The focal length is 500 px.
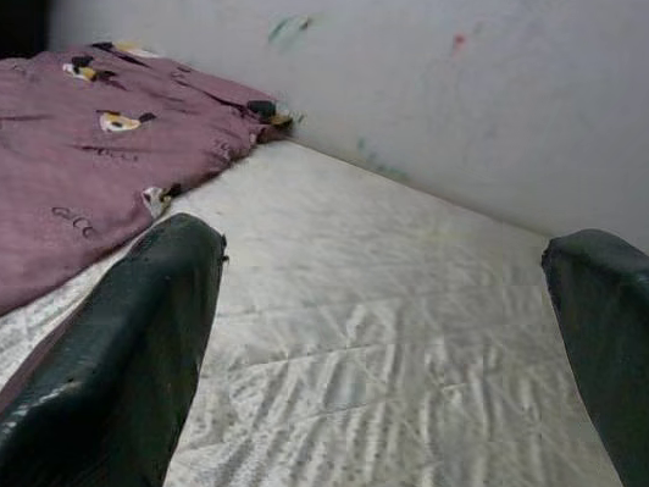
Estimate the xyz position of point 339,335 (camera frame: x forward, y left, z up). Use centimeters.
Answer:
(73.4, -2.3, -13.3)

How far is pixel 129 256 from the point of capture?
7.6 centimetres

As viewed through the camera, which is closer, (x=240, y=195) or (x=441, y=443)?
(x=441, y=443)

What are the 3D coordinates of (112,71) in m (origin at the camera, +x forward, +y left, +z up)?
(1.256, 0.529, 0.431)

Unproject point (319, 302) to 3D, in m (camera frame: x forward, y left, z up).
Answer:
(0.786, 0.008, -0.091)

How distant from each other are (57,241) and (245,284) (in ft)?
0.867

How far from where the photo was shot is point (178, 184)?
3.073 feet

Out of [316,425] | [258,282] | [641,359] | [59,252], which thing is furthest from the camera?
[258,282]

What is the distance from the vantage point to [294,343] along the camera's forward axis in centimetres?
69.3

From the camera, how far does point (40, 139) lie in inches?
36.69

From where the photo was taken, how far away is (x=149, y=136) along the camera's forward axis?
1.045 m

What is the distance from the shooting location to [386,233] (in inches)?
41.31

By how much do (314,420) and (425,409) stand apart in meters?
0.157

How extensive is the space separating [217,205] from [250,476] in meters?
0.549

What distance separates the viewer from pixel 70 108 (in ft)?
3.485

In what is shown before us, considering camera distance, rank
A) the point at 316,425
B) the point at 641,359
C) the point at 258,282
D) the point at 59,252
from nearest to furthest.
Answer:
the point at 641,359, the point at 316,425, the point at 59,252, the point at 258,282

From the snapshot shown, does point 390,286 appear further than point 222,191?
No

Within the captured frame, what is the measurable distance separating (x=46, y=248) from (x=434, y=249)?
2.314 feet

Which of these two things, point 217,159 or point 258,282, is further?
point 217,159

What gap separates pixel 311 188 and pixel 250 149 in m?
0.186

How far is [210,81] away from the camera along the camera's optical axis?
1.313 meters

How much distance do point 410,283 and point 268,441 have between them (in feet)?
1.440

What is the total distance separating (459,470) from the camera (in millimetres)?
589
